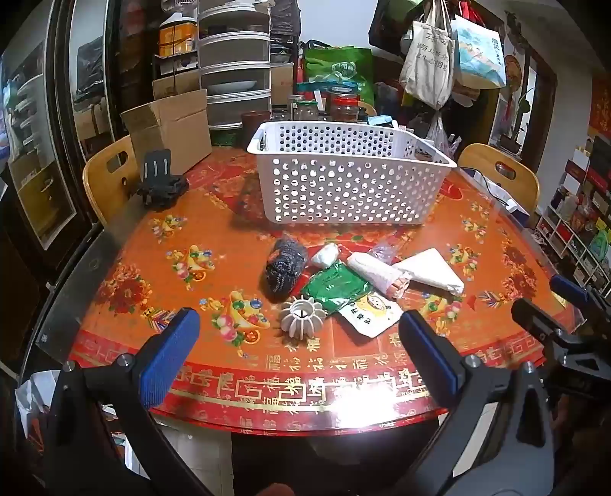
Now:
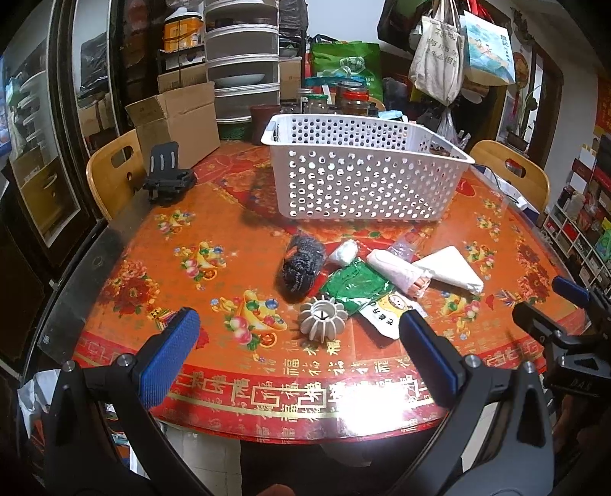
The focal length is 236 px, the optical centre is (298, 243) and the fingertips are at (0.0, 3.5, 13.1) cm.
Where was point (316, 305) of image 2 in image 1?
[296, 304]
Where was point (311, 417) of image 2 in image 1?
[291, 410]
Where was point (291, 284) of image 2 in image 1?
[273, 285]
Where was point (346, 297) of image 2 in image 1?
[326, 297]
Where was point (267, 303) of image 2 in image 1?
[251, 303]
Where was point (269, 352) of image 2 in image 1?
[252, 348]
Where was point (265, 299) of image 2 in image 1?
[250, 299]
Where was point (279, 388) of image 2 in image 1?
[261, 382]
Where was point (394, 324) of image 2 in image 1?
[371, 323]
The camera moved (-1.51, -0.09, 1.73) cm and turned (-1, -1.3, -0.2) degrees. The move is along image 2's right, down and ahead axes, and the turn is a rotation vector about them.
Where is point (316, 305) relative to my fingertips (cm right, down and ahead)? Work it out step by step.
In image 1: (296, 304)
Lens distortion: small
Without the rotation = (296, 304) rotated by (1, 1.3, 0.2) degrees = (301, 300)
Shift in x = 301 - 316 = -15 px
Pixels from centre = 301 - 298 = 3 px
Depth = (focal length * move right - pixels from centre * move ahead) / shift = (236 * (-1.51) - 3 * 1.73) / (-15) = (-356.36 - 5.19) / (-15) = -361.55 / (-15) = 24.1 cm
Right of the camera: about 1.9 cm
Down from the camera: about 6.5 cm
From the fingertips = (right, down, depth) - fingertips = (1.9, 6.5, 24.1) - (0.0, 3.5, 13.1) = (1.9, 3.0, 11.0) cm
If I closed now, would that point be between the fingertips? no
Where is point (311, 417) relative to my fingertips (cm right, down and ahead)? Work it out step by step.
In image 1: (291, 410)
Lens distortion: too large to triangulate
Estimated depth: about 17.4 cm
Right of the camera: about 1.2 cm
Down from the camera: about 16.2 cm
From the fingertips = (right, down, depth) - fingertips = (1.2, 16.2, 17.4) - (0.0, 3.5, 13.1) = (1.2, 12.7, 4.3) cm
If I closed now, would that point be between the fingertips? no
